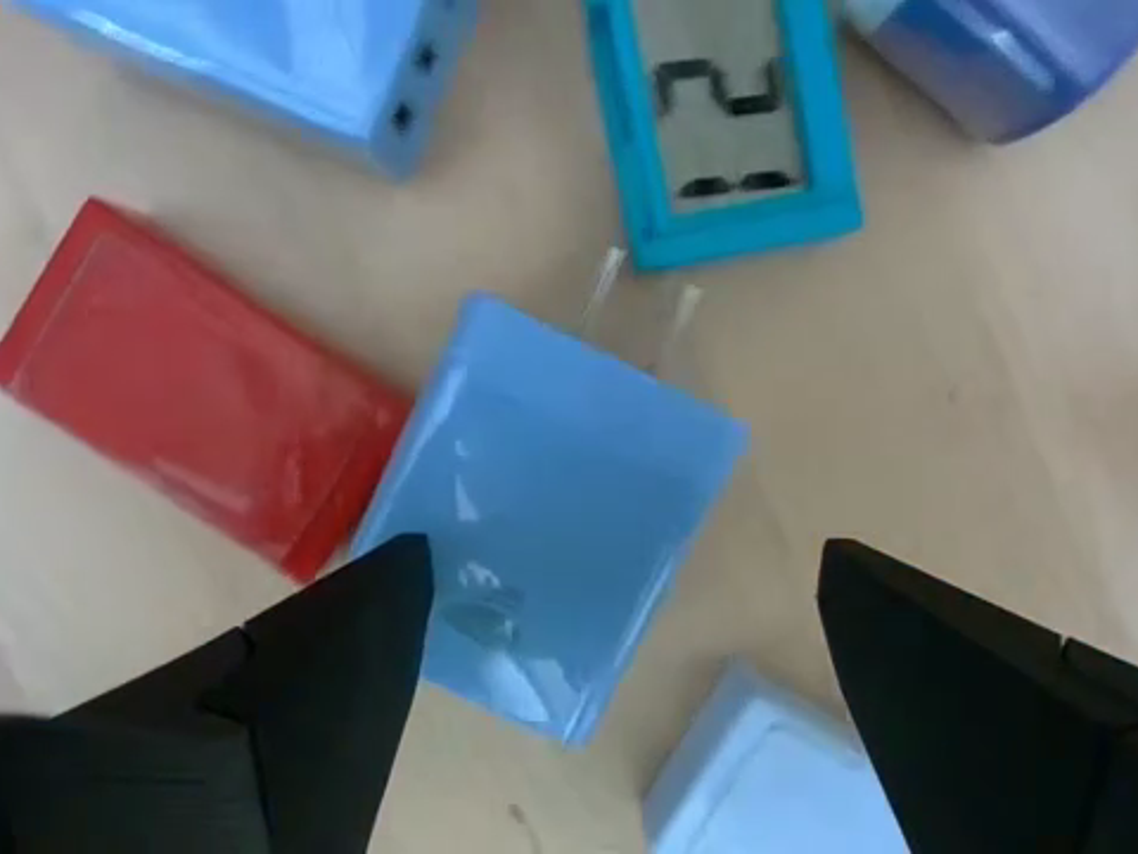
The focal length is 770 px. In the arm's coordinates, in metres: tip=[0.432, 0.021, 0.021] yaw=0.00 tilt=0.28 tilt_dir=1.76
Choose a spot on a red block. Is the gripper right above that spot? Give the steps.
Red block: pixel (190, 416)
Spot straight below the gripper: (620, 568)
Gap right in the image ≈ -0.071 m
Gap up in the image ≈ 0.020 m
Image right, in the arm's axes = (cos(yaw), sin(yaw)) = (cos(0.00), sin(0.00)) = (1.000, 0.000)
Image up, in the arm's axes = (-sin(yaw), cos(yaw)) = (0.000, 1.000)
Move = gap right × image right + gap up × image up = -0.071 × (1.000, 0.000) + 0.020 × (0.000, 1.000) = (-0.071, 0.020) m
Goal = tip + move = (0.432, 0.021) + (-0.071, 0.020) = (0.361, 0.041) m
Length of the move = √((-0.071)² + 0.020²) = 0.074 m
Lined up (within 0.02 m)? 0.074 ≥ 0.02, so no
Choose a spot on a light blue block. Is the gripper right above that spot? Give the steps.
Light blue block: pixel (544, 534)
Spot straight below the gripper: (620, 568)
Gap right in the image ≈ -0.011 m
Gap up in the image ≈ 0.005 m
Image right, in the arm's axes = (cos(yaw), sin(yaw)) = (cos(0.00), sin(0.00)) = (1.000, 0.000)
Image up, in the arm's axes = (-sin(yaw), cos(yaw)) = (0.000, 1.000)
Move = gap right × image right + gap up × image up = -0.011 × (1.000, 0.000) + 0.005 × (0.000, 1.000) = (-0.011, 0.005) m
Goal = tip + move = (0.432, 0.021) + (-0.011, 0.005) = (0.421, 0.026) m
Length of the move = √((-0.011)² + 0.005²) = 0.012 m
Lined up (within 0.02 m)? 0.012 < 0.02, so yes
